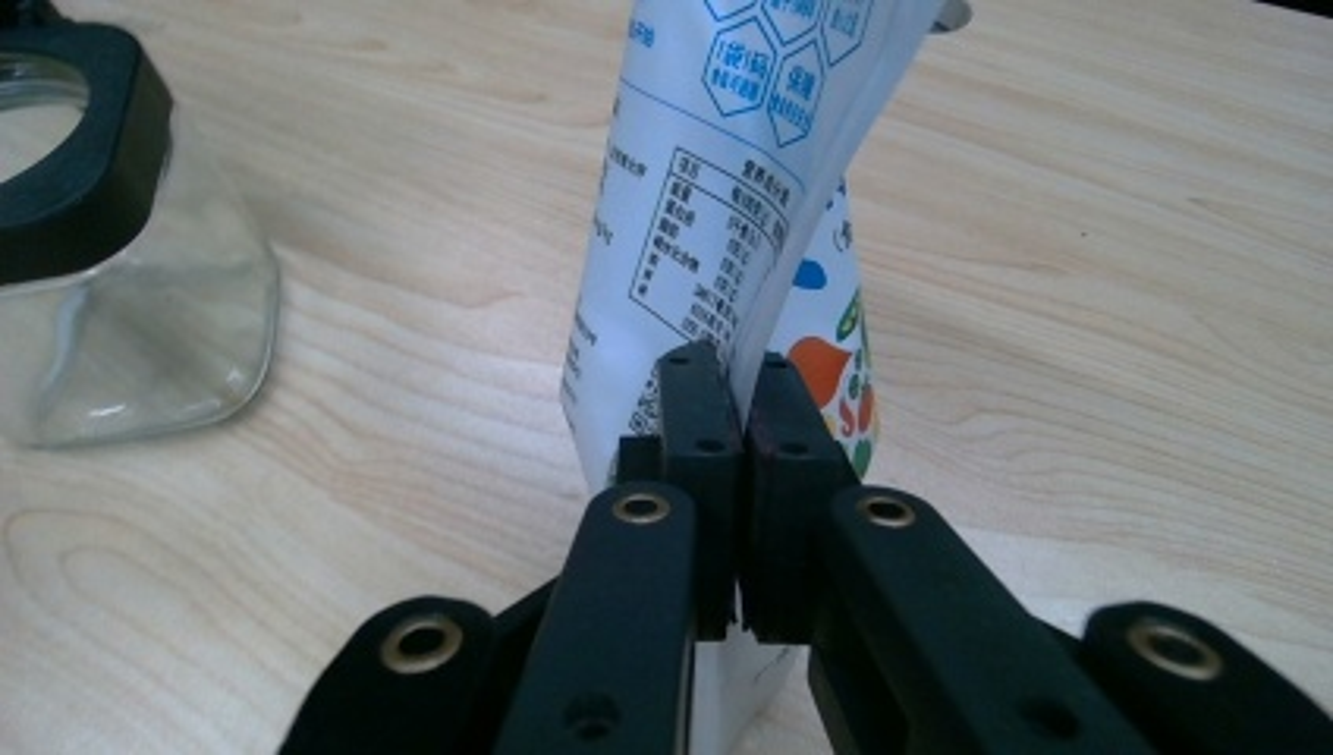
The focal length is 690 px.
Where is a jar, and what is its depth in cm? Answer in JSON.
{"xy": [89, 322], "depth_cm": 21.8}
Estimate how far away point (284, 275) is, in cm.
23.1
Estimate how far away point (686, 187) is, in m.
0.109
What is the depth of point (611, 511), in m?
0.072
